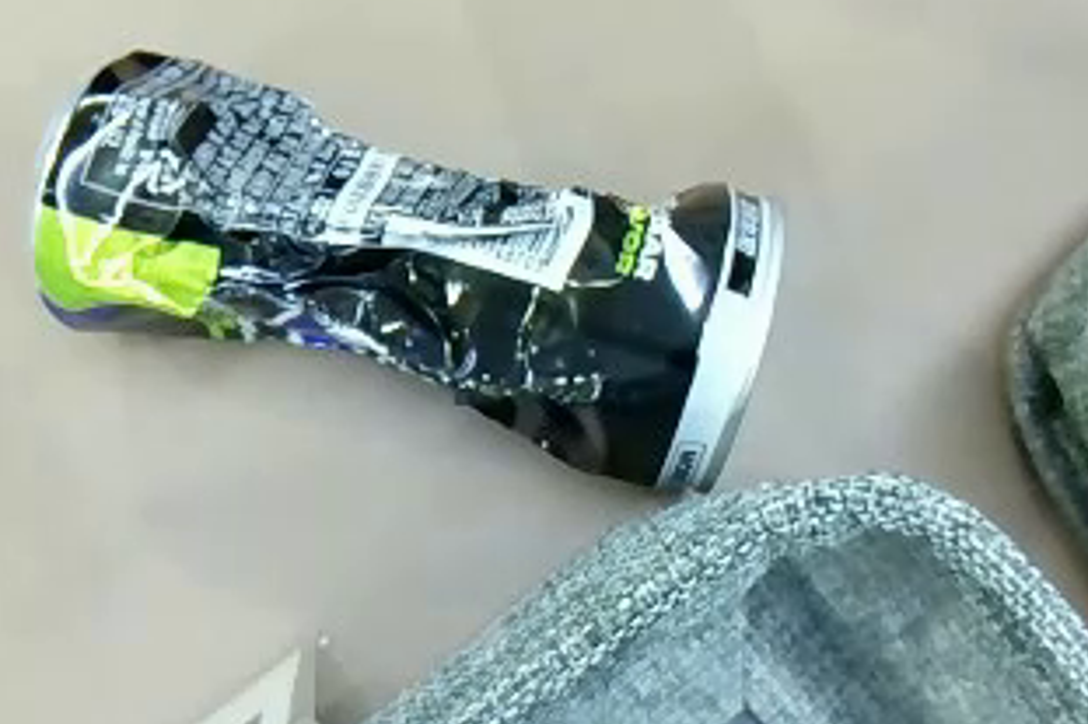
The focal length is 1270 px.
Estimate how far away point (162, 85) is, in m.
0.214
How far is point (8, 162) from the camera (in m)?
0.270
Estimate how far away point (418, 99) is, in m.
0.257
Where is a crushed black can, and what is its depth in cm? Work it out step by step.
Location: (404, 271)
Opposite edges: (40, 185), (762, 356)
Size in the image = sqrt((762 - 40)**2 + (356 - 185)**2) = 742 px
True size ~ 12.4 cm
Depth = focal length * true size / size in the image = 1270 * 12.4 / 742 = 21.2 cm
